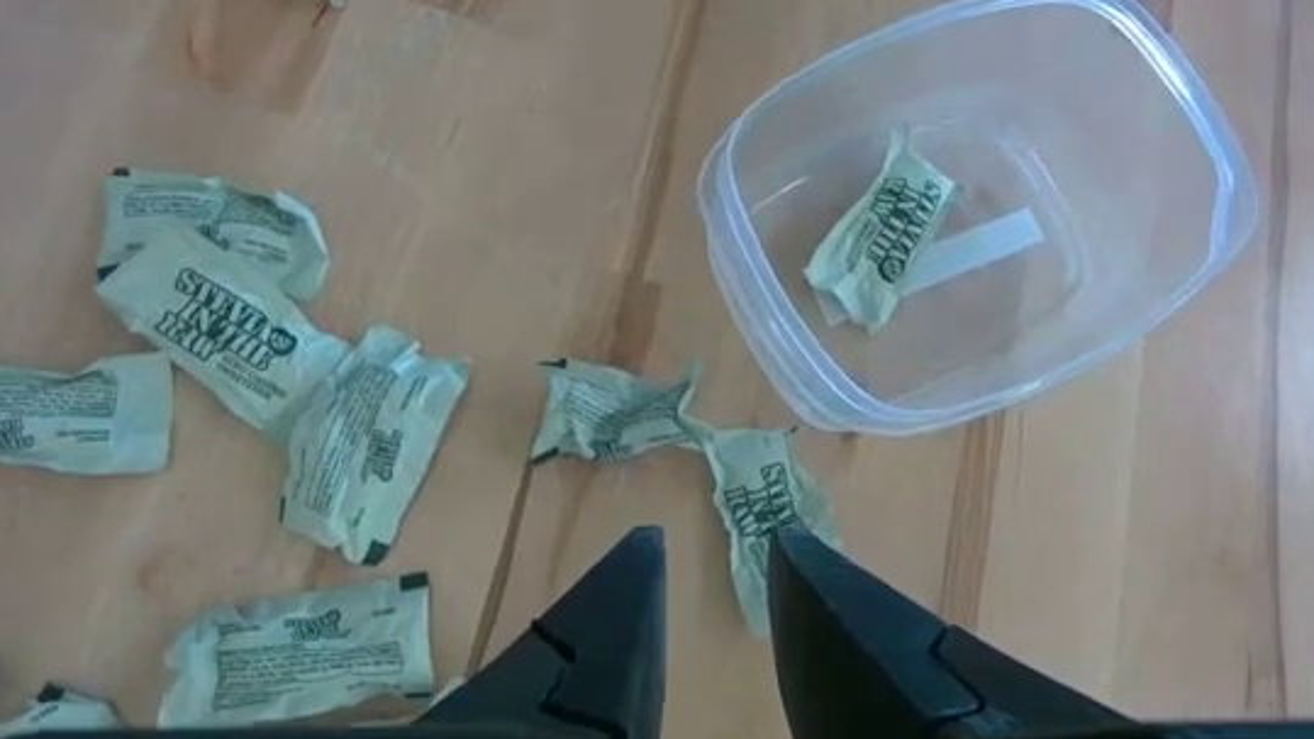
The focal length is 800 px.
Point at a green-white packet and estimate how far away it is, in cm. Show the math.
Position in the image: (379, 413)
Opposite edges: (317, 539), (413, 340)
Size in the image = √((413 − 317)² + (539 − 340)²) = 221 px
Physical size ≈ 5.5 cm
Depth = focal length × physical size / size in the image = 800 × 5.5 / 221 = 19.9 cm
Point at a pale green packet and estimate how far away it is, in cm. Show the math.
Position in the image: (888, 228)
Opposite edges: (828, 321), (930, 167)
Size in the image = √((930 − 828)² + (321 − 167)²) = 185 px
Physical size ≈ 5.6 cm
Depth = focal length × physical size / size in the image = 800 × 5.6 / 185 = 24.2 cm
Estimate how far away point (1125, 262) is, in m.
0.255
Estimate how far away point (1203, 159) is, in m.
0.216
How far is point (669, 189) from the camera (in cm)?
23.2
